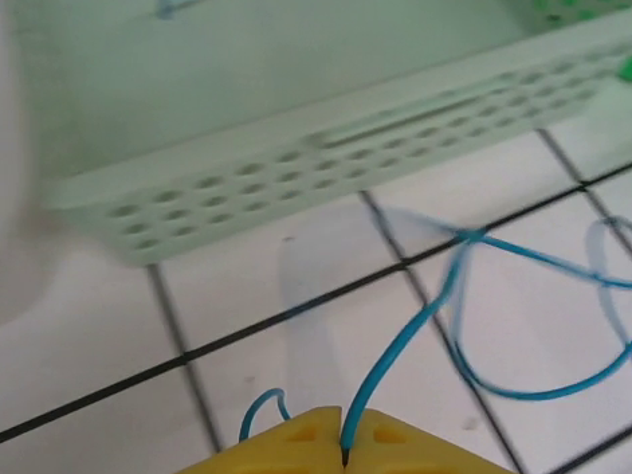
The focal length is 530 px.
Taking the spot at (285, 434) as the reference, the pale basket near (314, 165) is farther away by 122 millimeters.
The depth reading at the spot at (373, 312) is 222 millimeters.
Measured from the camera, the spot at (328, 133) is 165 millimeters away.
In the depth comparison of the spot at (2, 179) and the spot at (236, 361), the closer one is the spot at (2, 179).
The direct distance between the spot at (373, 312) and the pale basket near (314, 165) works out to 66 millimeters.
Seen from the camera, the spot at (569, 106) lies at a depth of 250 millimeters.
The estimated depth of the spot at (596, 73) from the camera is 225 millimeters.
